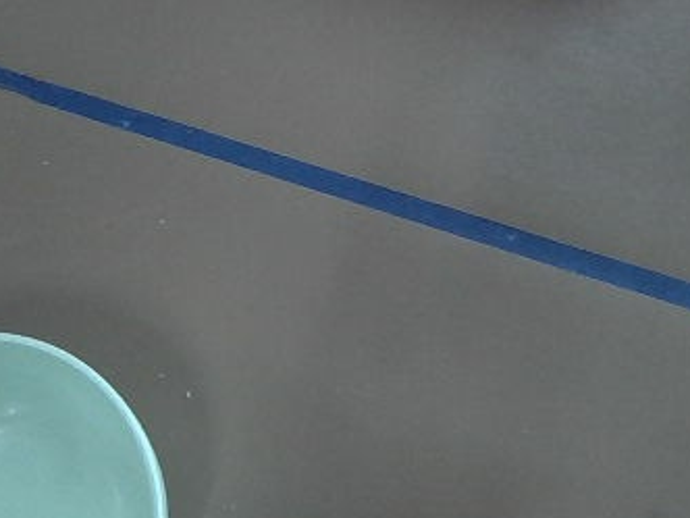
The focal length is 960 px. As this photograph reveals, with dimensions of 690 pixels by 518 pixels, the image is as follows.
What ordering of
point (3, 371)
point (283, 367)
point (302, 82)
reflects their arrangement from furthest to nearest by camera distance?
point (302, 82)
point (283, 367)
point (3, 371)

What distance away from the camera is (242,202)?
398 millimetres

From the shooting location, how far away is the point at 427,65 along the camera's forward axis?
403 millimetres

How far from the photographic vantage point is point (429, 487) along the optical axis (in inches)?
14.33

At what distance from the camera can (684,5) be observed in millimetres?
398

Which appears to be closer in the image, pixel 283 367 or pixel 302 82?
pixel 283 367

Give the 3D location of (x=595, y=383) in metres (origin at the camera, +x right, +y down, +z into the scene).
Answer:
(0.096, 0.048, 0.366)

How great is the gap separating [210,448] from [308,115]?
0.466ft

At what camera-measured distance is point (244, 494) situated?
0.371 meters

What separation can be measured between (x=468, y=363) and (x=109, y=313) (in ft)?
0.484

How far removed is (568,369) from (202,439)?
146 mm

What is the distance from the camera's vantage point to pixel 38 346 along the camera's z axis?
337 mm

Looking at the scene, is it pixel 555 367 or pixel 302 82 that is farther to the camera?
pixel 302 82

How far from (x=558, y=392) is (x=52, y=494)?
0.202m

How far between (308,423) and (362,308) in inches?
1.97

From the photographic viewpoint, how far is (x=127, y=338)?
1.282 ft

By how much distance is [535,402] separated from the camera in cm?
36.7

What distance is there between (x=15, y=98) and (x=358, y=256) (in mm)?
166

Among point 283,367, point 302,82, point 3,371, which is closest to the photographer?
point 3,371

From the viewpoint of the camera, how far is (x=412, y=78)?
403mm

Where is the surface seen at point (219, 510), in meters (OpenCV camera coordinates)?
(-0.049, 0.098, 0.371)

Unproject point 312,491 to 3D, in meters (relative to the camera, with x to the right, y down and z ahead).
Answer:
(-0.012, 0.090, 0.369)

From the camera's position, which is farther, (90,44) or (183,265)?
(90,44)
